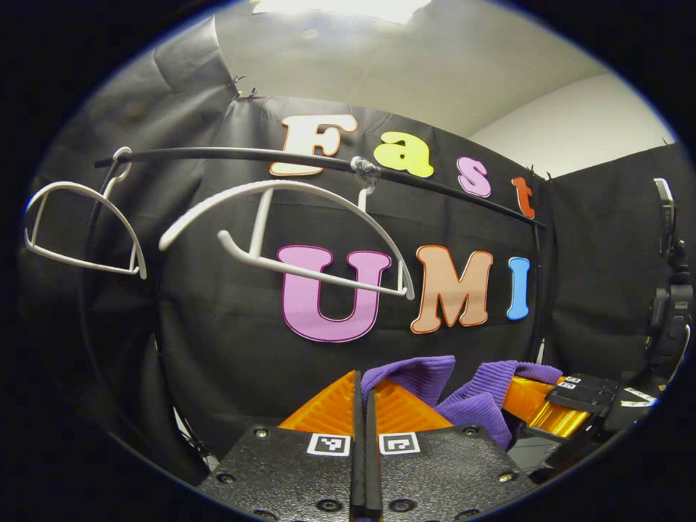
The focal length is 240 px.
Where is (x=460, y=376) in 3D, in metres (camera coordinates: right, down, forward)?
(0.379, 0.454, 0.638)

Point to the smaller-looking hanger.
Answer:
(82, 229)

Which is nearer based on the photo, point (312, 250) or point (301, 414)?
point (301, 414)

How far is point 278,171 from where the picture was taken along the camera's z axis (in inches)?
25.78

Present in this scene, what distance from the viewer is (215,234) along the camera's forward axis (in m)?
0.56

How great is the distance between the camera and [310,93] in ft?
4.89

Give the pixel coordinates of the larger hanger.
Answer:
[307,232]

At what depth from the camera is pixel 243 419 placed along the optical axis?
1.512ft

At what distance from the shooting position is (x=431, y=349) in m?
0.64

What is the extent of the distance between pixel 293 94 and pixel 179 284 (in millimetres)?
1997

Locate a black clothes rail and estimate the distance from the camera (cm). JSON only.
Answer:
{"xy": [225, 155], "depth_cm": 23.0}

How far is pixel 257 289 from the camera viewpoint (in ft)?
1.86

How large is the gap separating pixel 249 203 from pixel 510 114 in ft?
7.91

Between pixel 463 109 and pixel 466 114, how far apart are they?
81 mm

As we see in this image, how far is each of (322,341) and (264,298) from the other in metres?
0.20

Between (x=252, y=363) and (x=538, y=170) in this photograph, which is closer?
(x=252, y=363)

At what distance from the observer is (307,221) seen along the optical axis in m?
0.64

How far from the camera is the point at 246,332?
53.4 cm

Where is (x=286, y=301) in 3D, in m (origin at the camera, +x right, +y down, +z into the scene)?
(-0.163, 0.119, 0.583)

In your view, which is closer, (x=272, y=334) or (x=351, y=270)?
(x=272, y=334)
